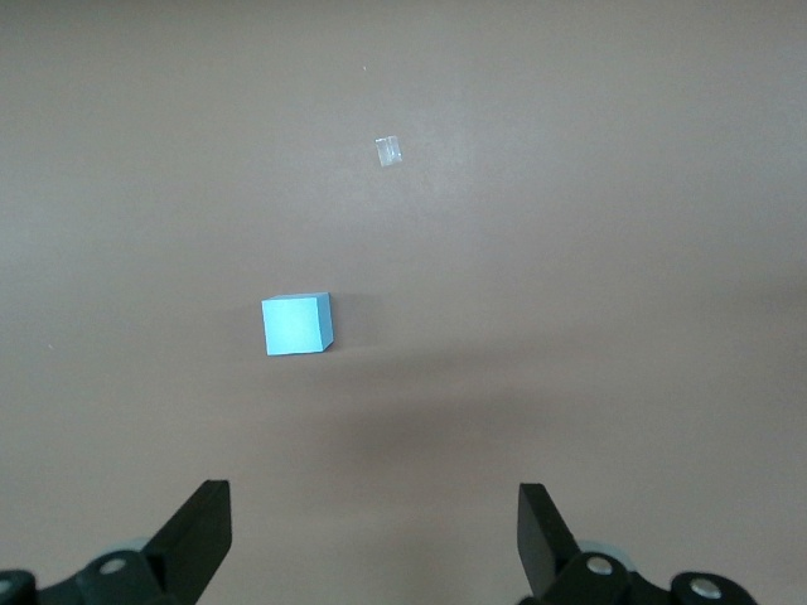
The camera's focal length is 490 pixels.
The blue block seen at 296,323, left of the hand or right of it?
Answer: Left.
how far forward along the gripper's axis is the blue block seen at 296,323 relative to the finger tips
Don't use digits.
Answer: Thirty-six centimetres.
Would the hand remain short of the small pale scrap seen at 390,150 following a 20 centimetres forward move along its axis?
Answer: Yes.
